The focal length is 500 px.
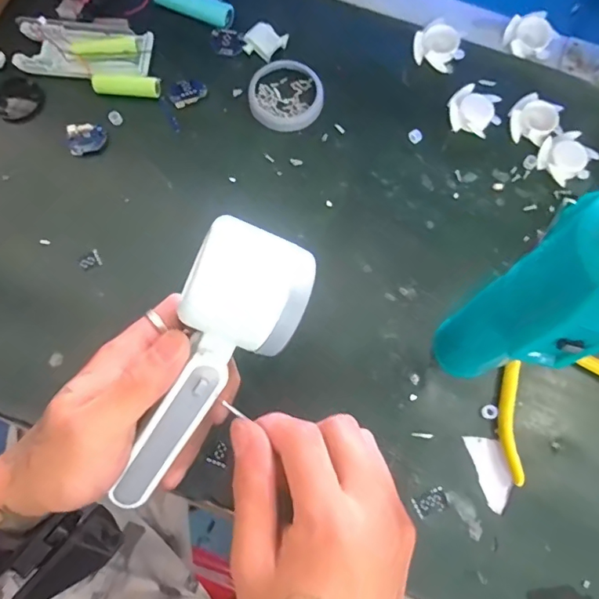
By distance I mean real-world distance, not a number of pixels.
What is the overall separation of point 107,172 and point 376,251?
8.40 inches

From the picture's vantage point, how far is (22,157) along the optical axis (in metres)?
0.381

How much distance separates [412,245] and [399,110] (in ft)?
0.376

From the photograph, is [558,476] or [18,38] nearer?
[558,476]

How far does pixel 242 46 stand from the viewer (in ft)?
1.331

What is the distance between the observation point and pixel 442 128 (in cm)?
39.3

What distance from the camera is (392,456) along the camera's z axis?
324mm

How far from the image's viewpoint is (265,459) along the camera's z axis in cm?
24.7

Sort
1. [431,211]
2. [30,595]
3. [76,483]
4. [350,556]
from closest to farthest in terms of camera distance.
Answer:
[350,556] → [76,483] → [30,595] → [431,211]

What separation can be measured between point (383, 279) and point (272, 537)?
193 millimetres

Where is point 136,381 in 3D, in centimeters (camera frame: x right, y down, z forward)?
(-8.0, 4.0, 24.6)

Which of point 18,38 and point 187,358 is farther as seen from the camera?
point 18,38

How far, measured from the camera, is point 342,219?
14.82 inches

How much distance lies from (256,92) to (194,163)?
76 millimetres

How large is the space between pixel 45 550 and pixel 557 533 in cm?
31.3

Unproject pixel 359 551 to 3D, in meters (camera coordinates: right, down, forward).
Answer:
(0.026, 0.110, 0.219)

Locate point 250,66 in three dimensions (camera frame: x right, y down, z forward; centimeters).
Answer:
(-4.0, -18.8, 40.3)

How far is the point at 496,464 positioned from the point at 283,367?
6.02 inches

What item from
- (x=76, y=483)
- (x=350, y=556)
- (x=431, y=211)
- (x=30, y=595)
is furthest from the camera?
(x=431, y=211)

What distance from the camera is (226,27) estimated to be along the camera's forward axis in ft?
1.336

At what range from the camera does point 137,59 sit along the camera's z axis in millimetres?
394

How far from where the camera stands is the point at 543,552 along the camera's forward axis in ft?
1.030

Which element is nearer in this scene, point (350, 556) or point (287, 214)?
point (350, 556)
